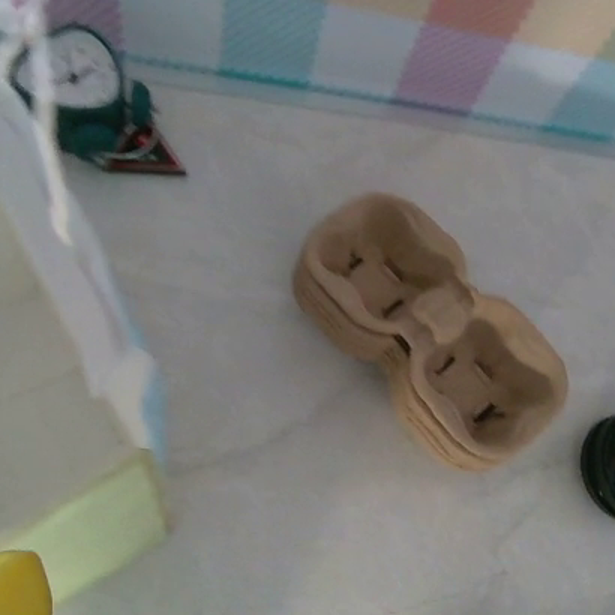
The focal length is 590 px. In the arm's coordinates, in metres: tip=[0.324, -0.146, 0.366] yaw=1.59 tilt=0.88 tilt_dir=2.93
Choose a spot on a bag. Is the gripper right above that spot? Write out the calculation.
Bag: pixel (3, 435)
Going straight down, the gripper lands at: (207, 602)
Offset right in the image ≈ -0.146 m
Offset up in the image ≈ 0.108 m
Image right, in the arm's axes = (cos(yaw), sin(yaw)) = (cos(1.59), sin(1.59)) = (-0.019, 1.000)
Image up, in the arm's axes = (-sin(yaw), cos(yaw)) = (-1.000, -0.019)
Move = offset right * image right + offset up * image up = -0.146 * (-0.019, 1.000) + 0.108 * (-1.000, -0.019) = (-0.105, -0.148) m
Target = tip + move = (0.324, -0.146) + (-0.105, -0.148) = (0.219, -0.294) m
Length of the move = sqrt((-0.105)^2 + (-0.148)^2) = 0.181 m
Lined up (within 0.02 m)? 0.181 >= 0.02, so no
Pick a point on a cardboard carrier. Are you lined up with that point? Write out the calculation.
Cardboard carrier: pixel (431, 348)
Going straight down, the gripper lands at: (207, 602)
Offset right in the image ≈ 0.132 m
Offset up in the image ≈ 0.159 m
Image right, in the arm's axes = (cos(yaw), sin(yaw)) = (cos(1.59), sin(1.59)) = (-0.019, 1.000)
Image up, in the arm's axes = (-sin(yaw), cos(yaw)) = (-1.000, -0.019)
Move = offset right * image right + offset up * image up = 0.132 * (-0.019, 1.000) + 0.159 * (-1.000, -0.019) = (-0.162, 0.129) m
Target = tip + move = (0.324, -0.146) + (-0.162, 0.129) = (0.162, -0.017) m
Length of the move = sqrt((-0.162)^2 + 0.129^2) = 0.207 m
Lined up (within 0.02 m)? 0.207 >= 0.02, so no
